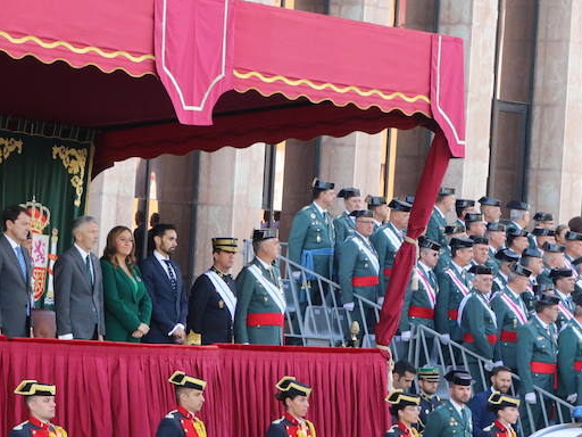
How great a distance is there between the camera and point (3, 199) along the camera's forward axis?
65.4ft

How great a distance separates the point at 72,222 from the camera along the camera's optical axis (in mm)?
20587

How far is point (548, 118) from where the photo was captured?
35411 mm

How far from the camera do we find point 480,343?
21.2 meters

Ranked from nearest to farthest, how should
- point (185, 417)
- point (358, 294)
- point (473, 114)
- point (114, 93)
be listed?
1. point (185, 417)
2. point (114, 93)
3. point (358, 294)
4. point (473, 114)

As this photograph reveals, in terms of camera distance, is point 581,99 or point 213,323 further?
point 581,99

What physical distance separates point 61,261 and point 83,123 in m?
3.60

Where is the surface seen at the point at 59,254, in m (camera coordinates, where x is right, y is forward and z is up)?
(-2.29, 20.41, -0.35)

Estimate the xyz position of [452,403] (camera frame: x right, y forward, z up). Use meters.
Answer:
(1.47, 18.61, -1.67)

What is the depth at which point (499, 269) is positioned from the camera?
2258 centimetres

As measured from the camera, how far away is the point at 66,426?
15.7 meters

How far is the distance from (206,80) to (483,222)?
8365mm

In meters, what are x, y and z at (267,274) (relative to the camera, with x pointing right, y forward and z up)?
(-0.21, 19.00, -0.52)

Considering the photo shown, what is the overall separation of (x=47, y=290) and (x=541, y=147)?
16.7m

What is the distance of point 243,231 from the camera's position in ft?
97.2

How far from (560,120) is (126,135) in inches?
621

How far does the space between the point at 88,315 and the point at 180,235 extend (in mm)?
12074

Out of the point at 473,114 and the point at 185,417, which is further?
the point at 473,114

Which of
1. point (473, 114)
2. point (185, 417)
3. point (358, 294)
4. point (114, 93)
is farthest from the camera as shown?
point (473, 114)

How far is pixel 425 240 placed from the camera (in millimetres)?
22619

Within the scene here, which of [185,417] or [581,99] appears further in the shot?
[581,99]

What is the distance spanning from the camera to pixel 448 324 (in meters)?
21.7

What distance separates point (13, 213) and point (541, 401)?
23.1ft
